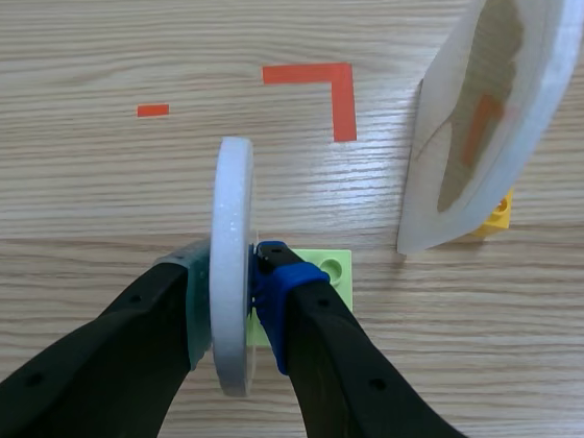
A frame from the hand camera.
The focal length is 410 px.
How long is the white disc at (229, 229), measured along its longest visible side?
1. 12 centimeters
2. 6 centimeters
2
